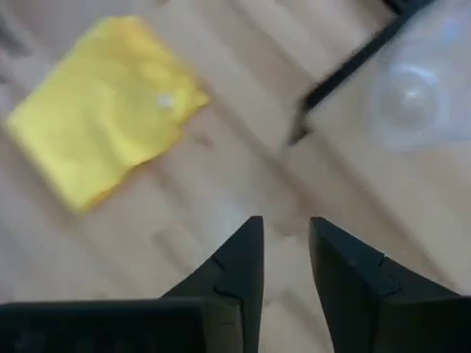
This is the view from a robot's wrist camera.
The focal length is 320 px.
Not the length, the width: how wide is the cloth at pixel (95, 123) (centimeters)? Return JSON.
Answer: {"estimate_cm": 21}
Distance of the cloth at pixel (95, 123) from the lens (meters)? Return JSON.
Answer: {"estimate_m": 0.38}
